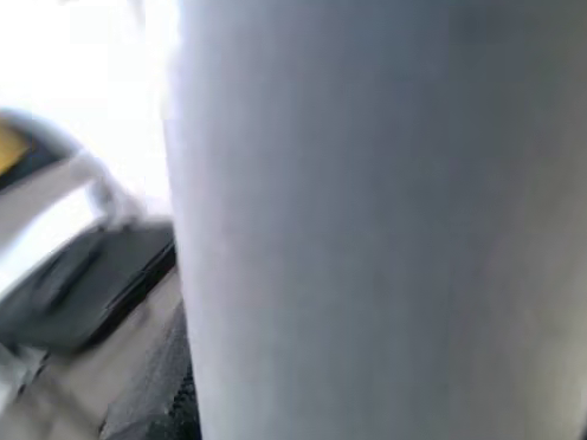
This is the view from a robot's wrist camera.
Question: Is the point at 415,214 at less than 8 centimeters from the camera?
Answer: Yes.

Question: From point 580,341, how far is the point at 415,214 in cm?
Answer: 2.5 centimeters.

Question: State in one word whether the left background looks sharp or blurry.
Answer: Blurry

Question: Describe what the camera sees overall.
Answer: A smooth, plain grey surface very close to the camera fills most of the view. To its left is a blurry background with a flat dark object, something white, a bit of yellow and a very bright area at the top. Little fine detail can be made out.

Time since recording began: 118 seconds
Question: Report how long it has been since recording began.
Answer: 118 seconds

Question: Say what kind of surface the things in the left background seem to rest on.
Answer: A blurry beige or greyish surface

